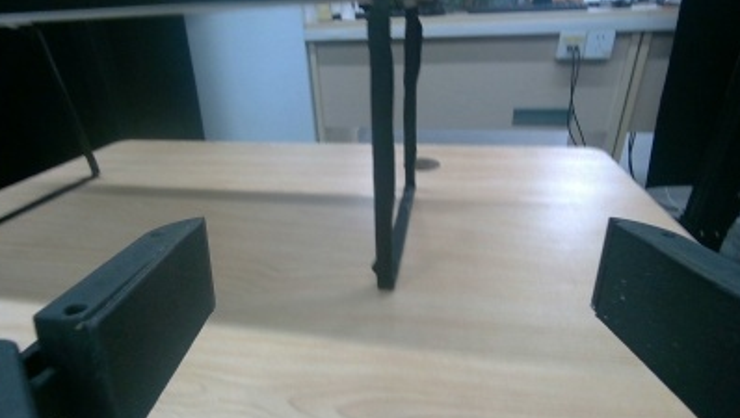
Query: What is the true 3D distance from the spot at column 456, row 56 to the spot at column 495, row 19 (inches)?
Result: 7.6
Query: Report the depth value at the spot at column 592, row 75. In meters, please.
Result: 1.521
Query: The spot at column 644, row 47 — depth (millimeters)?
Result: 1454
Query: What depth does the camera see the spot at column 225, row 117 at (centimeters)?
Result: 184.5
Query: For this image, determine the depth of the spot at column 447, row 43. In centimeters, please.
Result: 157.1
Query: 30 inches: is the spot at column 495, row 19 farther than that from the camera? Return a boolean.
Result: true
